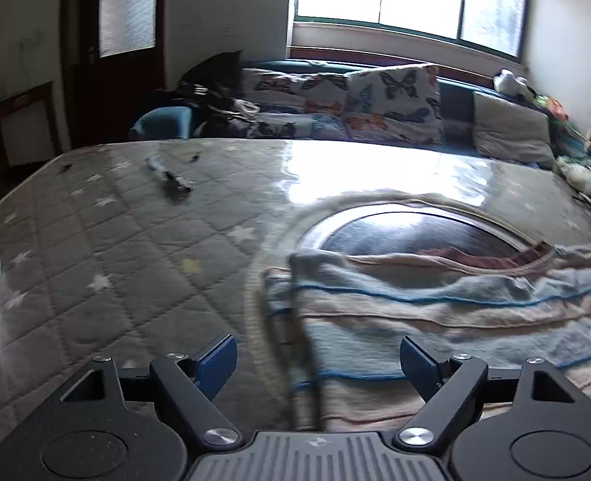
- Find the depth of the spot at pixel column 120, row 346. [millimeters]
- 185 mm.
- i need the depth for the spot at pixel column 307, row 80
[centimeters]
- 167.9 cm.
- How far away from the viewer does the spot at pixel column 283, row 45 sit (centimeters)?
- 178.8 cm.
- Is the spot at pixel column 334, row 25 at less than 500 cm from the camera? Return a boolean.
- True
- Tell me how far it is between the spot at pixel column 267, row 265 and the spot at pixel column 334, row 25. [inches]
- 101.7 in.
